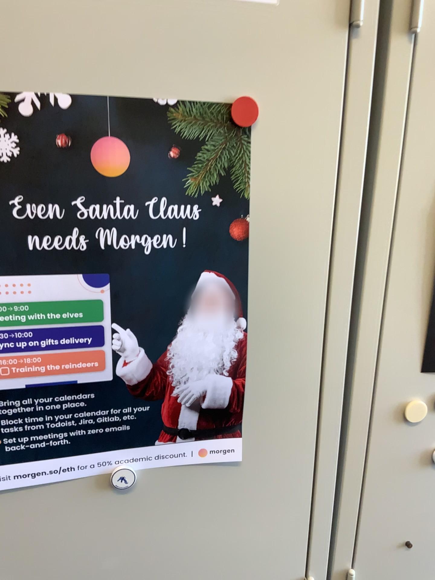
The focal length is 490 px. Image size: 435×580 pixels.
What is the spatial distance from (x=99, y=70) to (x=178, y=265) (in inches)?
8.2

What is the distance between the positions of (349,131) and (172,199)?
0.21m

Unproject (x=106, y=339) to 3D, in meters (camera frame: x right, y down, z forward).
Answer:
(-0.12, 0.06, 0.52)

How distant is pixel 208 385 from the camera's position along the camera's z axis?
568 mm

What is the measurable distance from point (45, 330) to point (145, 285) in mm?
113

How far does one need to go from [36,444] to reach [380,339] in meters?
0.43

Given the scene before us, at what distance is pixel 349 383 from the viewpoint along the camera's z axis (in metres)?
0.63

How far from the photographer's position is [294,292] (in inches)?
22.8

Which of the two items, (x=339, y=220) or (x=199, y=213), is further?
(x=339, y=220)

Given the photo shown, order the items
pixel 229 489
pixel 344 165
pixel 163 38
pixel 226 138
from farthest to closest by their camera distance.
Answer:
1. pixel 229 489
2. pixel 344 165
3. pixel 226 138
4. pixel 163 38

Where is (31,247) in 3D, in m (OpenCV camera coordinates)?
(-0.19, -0.04, 0.49)

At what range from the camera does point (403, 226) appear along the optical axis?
59 cm

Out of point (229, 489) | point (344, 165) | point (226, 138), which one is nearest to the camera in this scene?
point (226, 138)

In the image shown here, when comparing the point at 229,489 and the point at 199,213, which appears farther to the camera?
the point at 229,489

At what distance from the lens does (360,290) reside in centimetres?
60

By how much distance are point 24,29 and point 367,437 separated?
62 centimetres

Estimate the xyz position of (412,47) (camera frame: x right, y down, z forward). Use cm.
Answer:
(22, -27, 55)

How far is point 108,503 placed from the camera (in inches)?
23.2

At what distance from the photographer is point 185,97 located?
19.4 inches

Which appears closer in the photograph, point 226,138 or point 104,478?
point 226,138

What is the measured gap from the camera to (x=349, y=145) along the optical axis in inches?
21.5

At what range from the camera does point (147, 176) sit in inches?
19.7

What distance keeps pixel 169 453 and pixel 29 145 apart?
15.0 inches
